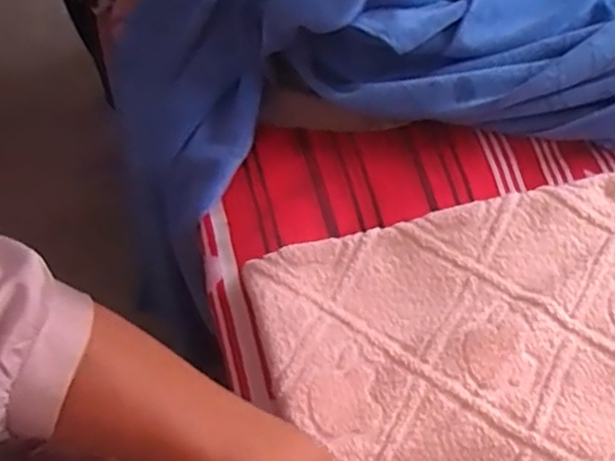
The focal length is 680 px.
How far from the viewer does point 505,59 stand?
0.508 metres

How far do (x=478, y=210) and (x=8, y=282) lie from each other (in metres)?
0.302

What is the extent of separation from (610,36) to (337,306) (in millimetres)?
280

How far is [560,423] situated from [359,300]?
0.155 m

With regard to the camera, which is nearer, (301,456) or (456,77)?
(301,456)

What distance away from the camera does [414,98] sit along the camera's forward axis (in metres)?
0.520

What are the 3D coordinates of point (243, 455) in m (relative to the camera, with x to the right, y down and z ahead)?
(-0.033, 0.122, 0.362)

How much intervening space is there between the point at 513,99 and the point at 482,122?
3.2 cm

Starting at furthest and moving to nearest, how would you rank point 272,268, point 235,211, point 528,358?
point 235,211 > point 272,268 > point 528,358

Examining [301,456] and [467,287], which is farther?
[467,287]

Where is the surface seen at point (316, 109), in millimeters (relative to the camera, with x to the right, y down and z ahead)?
(10, -97, 564)

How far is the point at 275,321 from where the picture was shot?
46.2cm

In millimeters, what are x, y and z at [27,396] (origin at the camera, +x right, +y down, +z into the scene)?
(-136, 82, 344)

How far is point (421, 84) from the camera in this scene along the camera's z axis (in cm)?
51.4

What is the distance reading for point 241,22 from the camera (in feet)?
1.751

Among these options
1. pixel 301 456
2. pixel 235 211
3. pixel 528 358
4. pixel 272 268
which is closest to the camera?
pixel 301 456

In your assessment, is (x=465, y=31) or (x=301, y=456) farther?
(x=465, y=31)

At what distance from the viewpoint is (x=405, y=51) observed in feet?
1.635

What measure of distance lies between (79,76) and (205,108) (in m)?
0.870

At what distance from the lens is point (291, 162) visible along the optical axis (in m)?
0.562

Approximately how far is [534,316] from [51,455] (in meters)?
0.333

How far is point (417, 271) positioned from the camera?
0.474 m

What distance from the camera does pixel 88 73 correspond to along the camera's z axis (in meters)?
1.335
